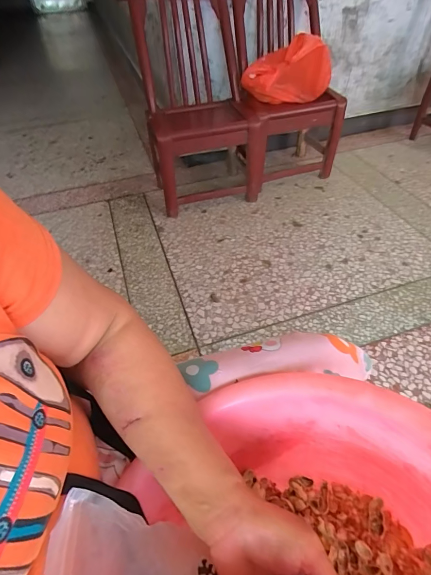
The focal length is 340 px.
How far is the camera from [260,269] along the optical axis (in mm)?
1151

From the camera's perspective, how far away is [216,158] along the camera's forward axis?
1604 millimetres

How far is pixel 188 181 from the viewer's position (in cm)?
165.4

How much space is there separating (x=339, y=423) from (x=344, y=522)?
0.324 feet

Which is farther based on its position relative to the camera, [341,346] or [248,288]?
[248,288]

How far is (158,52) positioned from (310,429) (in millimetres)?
1685

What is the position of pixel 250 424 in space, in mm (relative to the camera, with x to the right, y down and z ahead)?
(39, 148, 366)

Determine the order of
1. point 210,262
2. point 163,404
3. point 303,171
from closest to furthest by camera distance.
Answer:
1. point 163,404
2. point 210,262
3. point 303,171

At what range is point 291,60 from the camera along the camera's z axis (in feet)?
4.022

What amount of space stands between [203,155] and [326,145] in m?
0.592

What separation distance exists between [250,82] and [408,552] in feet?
4.720

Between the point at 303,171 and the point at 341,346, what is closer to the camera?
the point at 341,346

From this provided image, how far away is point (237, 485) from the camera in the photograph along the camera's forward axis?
0.938ft

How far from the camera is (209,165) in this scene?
1651 millimetres

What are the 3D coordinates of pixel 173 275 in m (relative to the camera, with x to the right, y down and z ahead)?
(-0.140, -0.041, 1.144)

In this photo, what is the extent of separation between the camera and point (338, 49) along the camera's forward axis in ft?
6.039

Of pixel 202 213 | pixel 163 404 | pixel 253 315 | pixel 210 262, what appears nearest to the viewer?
pixel 163 404

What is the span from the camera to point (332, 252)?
120.2 centimetres

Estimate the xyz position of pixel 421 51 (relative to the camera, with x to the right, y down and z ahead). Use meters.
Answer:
(1.318, -1.509, 2.138)

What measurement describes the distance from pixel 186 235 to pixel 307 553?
3.728ft

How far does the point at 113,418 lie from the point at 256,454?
6.89 inches

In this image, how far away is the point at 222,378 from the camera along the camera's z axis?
14.71 inches

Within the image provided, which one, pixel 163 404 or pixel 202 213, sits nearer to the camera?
pixel 163 404
